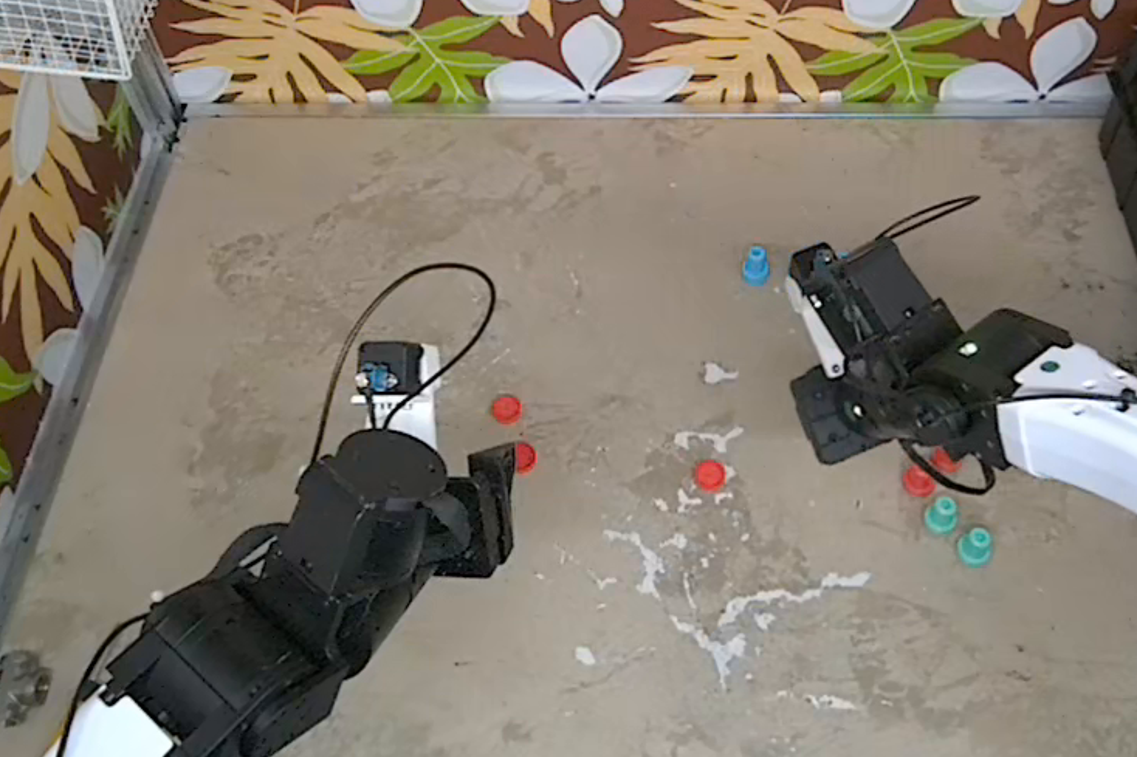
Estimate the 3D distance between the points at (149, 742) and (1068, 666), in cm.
66.6
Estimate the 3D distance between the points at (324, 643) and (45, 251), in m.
0.662
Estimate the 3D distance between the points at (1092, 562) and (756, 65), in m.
0.599
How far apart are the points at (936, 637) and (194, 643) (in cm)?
57.8
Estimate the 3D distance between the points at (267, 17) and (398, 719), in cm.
70.5
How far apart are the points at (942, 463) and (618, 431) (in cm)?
32.1
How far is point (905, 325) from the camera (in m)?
0.688
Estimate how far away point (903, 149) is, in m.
1.203
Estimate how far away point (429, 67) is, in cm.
123.7
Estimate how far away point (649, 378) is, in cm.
102.6
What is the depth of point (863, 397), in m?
0.744
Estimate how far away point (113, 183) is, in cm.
118.8
